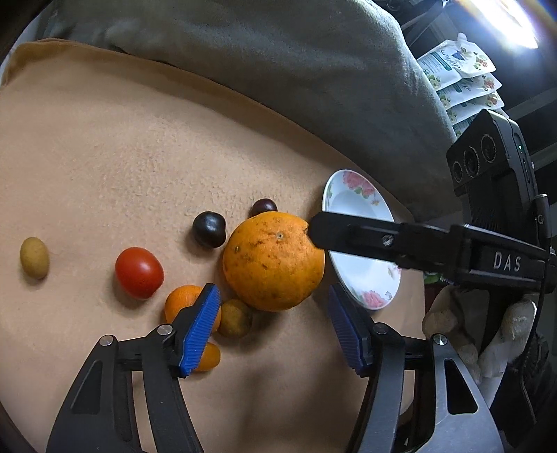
Could you estimate how far the grey blanket at x=278, y=70 is from the camera?
163 mm

What distance is the white flowered plate at x=348, y=184 from the camera at?
263 mm

Give the 3D distance separating the tan cloth at x=104, y=156 and the large orange at x=273, y=261.
155 mm

camera to the tan cloth at x=104, y=156 distance pls
122 mm

Give me the range from the camera to the red tomato at x=139, y=272.
104 mm

Could you check which is nearer to the camera, the point at x=428, y=119 or the point at x=106, y=174?
The point at x=106, y=174

What's the z-distance of the point at x=362, y=354 from the camera?
62 mm

